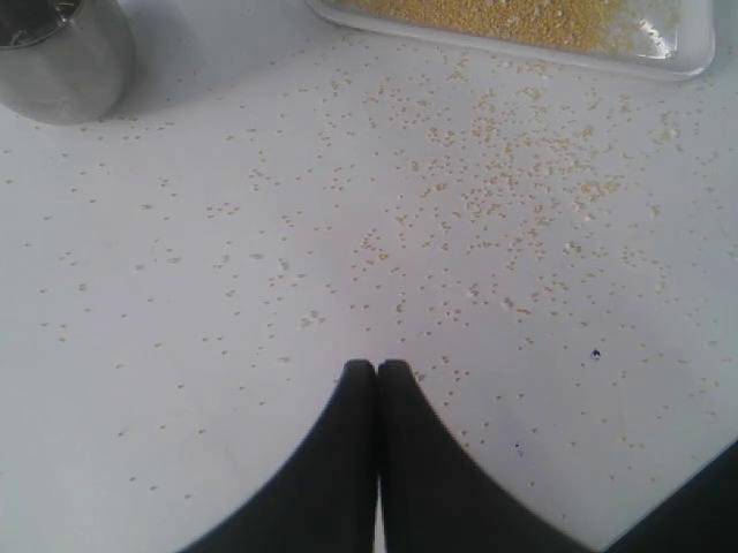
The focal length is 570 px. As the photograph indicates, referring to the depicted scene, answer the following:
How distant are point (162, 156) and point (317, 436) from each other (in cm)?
25.4

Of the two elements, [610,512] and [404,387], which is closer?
[404,387]

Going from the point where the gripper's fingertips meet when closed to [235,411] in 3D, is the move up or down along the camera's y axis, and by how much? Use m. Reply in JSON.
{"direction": "down", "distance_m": 0.045}

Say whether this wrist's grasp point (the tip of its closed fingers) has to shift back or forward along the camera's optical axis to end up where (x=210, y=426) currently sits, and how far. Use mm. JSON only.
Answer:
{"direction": "forward", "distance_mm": 148}

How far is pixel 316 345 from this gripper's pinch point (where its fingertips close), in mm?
168

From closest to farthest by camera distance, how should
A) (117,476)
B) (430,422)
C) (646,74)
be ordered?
(430,422) < (117,476) < (646,74)

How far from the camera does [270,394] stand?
0.903 ft

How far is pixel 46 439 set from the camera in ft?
0.847

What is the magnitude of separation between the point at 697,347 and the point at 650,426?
0.172ft

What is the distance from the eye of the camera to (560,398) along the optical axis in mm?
289

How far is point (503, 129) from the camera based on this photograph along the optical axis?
0.335 metres

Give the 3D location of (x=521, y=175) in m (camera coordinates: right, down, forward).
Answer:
(0.089, -0.044, 0.327)

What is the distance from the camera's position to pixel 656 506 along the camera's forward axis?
10.88 inches

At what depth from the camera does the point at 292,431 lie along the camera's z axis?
27.1 cm

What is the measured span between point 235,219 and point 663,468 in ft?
0.817

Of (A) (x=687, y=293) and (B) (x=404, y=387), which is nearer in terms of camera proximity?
(B) (x=404, y=387)

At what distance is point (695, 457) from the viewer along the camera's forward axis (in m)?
0.286

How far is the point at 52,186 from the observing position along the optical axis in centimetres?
29.2

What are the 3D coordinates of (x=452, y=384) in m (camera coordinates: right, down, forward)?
(0.043, 0.067, 0.285)

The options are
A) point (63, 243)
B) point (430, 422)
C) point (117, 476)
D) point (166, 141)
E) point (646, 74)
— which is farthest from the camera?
point (646, 74)

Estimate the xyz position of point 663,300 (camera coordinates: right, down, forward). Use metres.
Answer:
(0.161, 0.027, 0.312)

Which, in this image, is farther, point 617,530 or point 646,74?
point 646,74

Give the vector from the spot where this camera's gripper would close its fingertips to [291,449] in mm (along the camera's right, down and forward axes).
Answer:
(-38, 62, 149)

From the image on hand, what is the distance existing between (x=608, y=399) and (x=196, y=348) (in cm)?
20.8

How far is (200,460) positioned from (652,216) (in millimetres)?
274

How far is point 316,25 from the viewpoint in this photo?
0.337 meters

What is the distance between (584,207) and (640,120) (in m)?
0.073
